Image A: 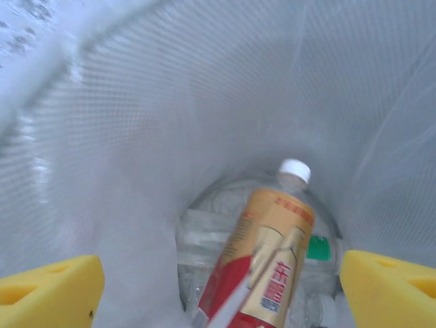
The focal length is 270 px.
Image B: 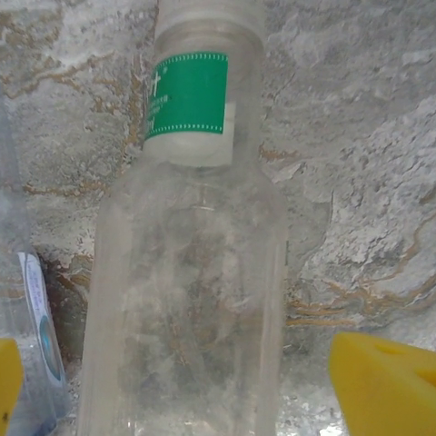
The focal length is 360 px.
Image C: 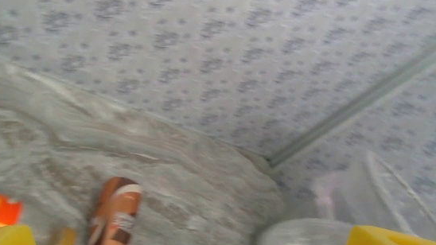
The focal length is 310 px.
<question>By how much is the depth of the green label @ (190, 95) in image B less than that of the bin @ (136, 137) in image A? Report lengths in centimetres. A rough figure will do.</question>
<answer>8 centimetres</answer>
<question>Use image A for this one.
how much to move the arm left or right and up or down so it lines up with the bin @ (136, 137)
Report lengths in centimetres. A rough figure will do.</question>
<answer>left 6 centimetres, up 1 centimetre</answer>
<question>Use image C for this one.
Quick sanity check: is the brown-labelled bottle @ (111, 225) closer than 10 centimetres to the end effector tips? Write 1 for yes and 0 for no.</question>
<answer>0</answer>
